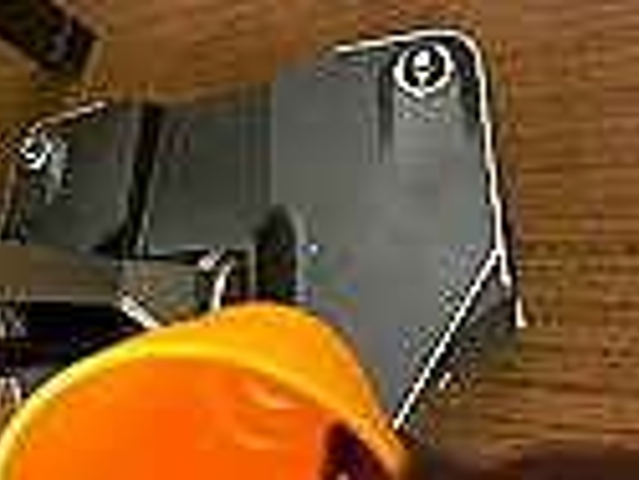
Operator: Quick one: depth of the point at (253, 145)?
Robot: 570 millimetres
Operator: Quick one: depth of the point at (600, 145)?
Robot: 551 millimetres
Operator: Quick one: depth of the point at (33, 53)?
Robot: 883 millimetres
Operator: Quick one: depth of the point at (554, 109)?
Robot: 555 millimetres
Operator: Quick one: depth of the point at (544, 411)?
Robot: 522 millimetres
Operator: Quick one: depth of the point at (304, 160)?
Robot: 496 millimetres
